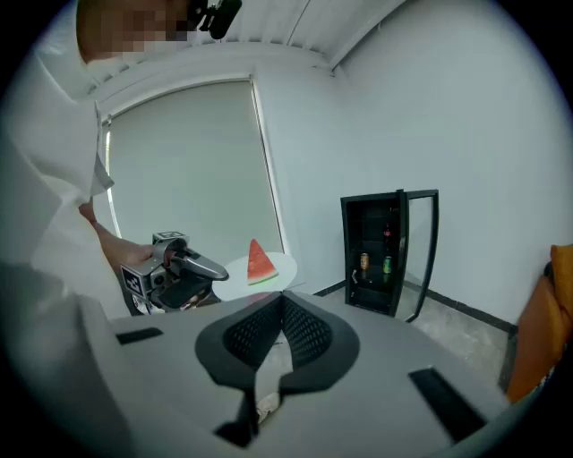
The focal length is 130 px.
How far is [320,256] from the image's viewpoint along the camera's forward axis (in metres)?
1.261

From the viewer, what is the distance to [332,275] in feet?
4.442

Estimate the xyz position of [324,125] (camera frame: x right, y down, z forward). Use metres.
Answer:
(0.375, -1.020, 1.142)

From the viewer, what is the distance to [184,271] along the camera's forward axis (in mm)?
201

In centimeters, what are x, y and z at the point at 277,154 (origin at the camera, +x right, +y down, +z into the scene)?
(-7.4, -59.5, 101.9)

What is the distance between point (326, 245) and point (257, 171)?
926 millimetres

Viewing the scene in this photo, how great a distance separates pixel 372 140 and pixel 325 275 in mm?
1433

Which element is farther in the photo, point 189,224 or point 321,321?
point 189,224

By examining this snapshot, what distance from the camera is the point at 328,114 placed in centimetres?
114.1

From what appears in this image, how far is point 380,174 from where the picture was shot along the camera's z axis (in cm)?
109.9

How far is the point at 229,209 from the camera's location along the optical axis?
1.042 meters

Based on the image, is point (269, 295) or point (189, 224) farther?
point (189, 224)

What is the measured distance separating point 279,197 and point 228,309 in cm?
103.9

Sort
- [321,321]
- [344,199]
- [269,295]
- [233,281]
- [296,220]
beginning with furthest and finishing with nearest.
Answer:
[296,220]
[344,199]
[233,281]
[269,295]
[321,321]

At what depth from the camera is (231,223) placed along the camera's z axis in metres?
1.058

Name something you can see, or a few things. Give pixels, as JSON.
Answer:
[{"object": "plate", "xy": [279, 267]}]

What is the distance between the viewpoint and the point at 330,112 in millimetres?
1149

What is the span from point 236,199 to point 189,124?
0.795 meters
